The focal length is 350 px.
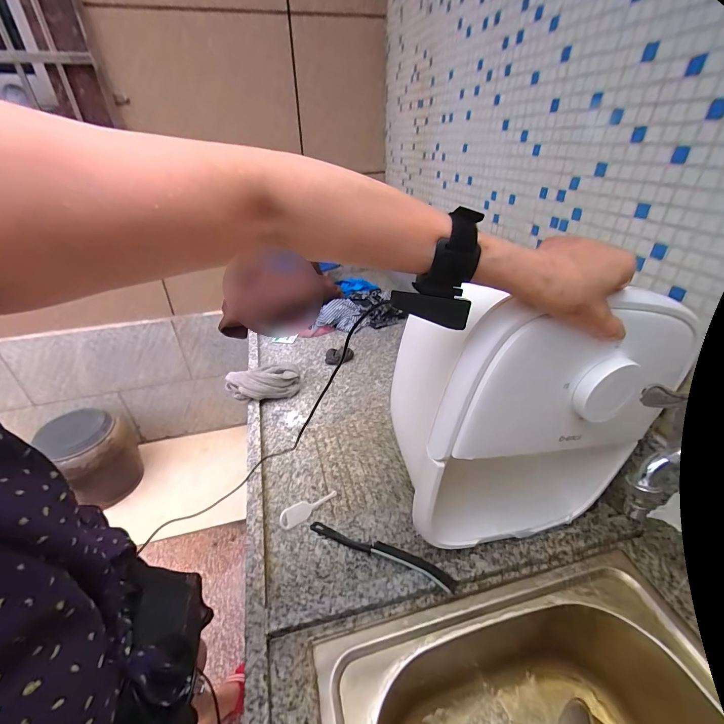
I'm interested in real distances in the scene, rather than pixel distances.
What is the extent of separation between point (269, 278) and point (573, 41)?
86.1 cm

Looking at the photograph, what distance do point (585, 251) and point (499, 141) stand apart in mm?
581

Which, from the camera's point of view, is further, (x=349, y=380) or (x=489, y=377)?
(x=349, y=380)

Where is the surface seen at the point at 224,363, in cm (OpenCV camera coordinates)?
(-65.0, 0.8, 165.7)

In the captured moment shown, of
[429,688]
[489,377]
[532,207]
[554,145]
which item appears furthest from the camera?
[532,207]

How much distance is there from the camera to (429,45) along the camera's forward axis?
91.0cm

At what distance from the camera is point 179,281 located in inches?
60.84

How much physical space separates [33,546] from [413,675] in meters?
0.553

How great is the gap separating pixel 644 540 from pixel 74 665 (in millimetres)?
682

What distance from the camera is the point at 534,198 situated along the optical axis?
0.660 metres

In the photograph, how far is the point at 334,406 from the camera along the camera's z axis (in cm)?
81.3

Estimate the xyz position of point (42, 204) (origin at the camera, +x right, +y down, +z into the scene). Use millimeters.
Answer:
(-153, -76, 169)

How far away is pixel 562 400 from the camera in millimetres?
377

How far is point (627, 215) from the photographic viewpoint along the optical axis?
19.44 inches

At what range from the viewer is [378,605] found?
461 mm

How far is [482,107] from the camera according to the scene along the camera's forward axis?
767mm

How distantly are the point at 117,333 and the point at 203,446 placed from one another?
2.138ft

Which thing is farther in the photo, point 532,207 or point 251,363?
point 251,363

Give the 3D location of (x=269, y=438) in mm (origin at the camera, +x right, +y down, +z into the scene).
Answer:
(-193, 160, 733)

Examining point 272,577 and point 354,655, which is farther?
point 272,577

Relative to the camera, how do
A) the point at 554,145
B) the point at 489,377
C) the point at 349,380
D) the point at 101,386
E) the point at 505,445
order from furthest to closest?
1. the point at 101,386
2. the point at 349,380
3. the point at 554,145
4. the point at 505,445
5. the point at 489,377

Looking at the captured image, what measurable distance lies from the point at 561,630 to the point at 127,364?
5.678 ft

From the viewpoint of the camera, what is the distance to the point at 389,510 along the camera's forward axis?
0.582 metres
